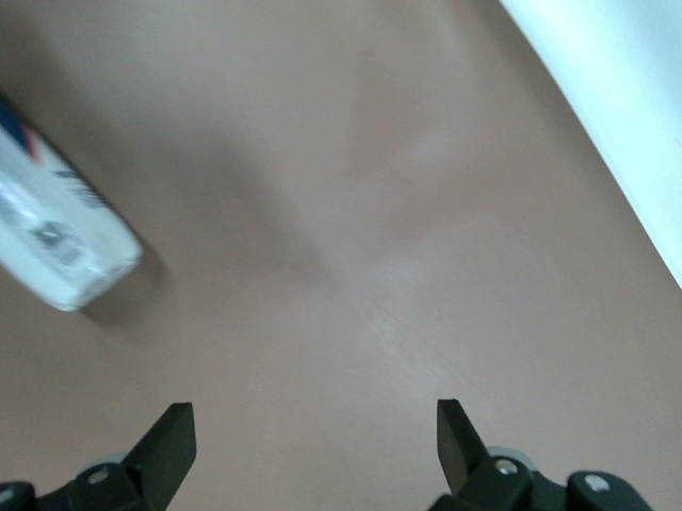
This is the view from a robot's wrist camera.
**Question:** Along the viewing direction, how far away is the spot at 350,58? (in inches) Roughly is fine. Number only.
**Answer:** 13

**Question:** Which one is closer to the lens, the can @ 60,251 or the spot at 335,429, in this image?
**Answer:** can @ 60,251

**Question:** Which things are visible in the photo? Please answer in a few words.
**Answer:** A packet, a pale flat-sided object, gripper fingers and a plain surface.

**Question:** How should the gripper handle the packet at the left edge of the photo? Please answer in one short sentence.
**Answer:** It should grasp the packet gently by its sides to avoid crushing or tearing it.

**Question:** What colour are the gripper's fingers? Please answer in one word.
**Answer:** Black

